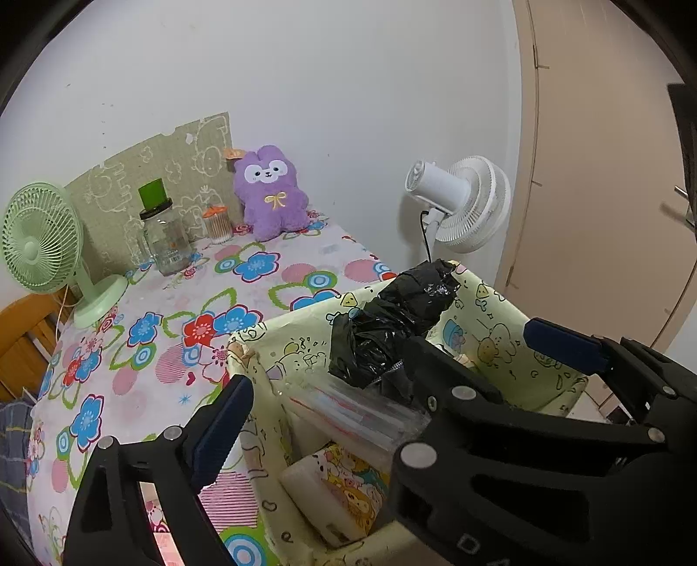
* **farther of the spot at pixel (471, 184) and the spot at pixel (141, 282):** The spot at pixel (471, 184)
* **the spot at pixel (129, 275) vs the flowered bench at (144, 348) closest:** The flowered bench at (144, 348)
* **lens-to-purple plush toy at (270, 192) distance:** 481mm
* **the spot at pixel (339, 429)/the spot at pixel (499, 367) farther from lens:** The spot at pixel (499, 367)
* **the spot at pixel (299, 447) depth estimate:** 181mm
